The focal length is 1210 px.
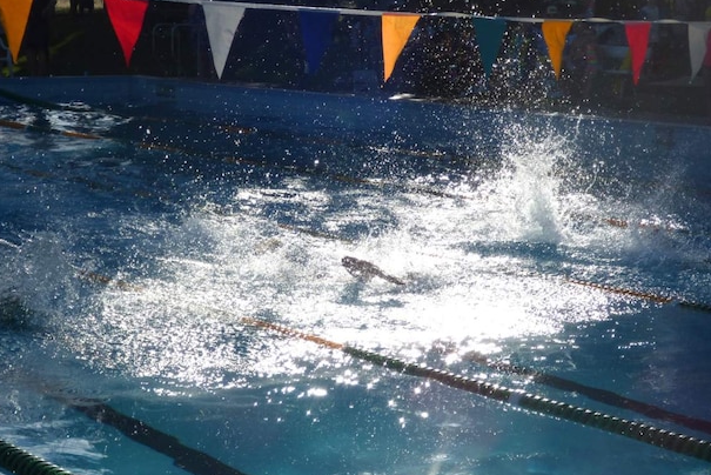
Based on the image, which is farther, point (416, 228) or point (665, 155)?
point (665, 155)

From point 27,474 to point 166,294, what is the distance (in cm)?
271

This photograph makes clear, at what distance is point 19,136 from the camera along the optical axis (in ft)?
42.9

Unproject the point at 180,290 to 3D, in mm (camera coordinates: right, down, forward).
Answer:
(-997, 305, 6866)

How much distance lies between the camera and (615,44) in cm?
1638

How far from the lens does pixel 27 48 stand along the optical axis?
18.1 m

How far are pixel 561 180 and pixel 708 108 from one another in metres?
3.61

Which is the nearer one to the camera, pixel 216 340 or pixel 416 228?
pixel 216 340

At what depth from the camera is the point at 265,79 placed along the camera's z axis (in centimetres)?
1804

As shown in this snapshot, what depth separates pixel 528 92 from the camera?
15.2 metres

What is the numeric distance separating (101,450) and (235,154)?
314 inches

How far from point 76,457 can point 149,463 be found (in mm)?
281

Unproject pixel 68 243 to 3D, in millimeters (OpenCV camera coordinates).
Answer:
(-1912, 43, 8020)

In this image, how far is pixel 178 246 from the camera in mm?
8032

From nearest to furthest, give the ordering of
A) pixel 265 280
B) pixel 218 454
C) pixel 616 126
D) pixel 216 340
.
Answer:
1. pixel 218 454
2. pixel 216 340
3. pixel 265 280
4. pixel 616 126

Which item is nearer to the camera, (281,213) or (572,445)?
(572,445)

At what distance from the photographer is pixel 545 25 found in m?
11.2

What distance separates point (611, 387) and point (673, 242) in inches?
124

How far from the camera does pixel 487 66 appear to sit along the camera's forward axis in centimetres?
1165

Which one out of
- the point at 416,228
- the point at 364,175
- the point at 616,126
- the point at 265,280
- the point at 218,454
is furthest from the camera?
the point at 616,126

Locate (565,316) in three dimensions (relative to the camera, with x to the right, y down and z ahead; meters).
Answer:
(1.15, 0.43, 6.60)

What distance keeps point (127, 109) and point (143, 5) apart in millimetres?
6832

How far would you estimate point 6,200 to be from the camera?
953 centimetres
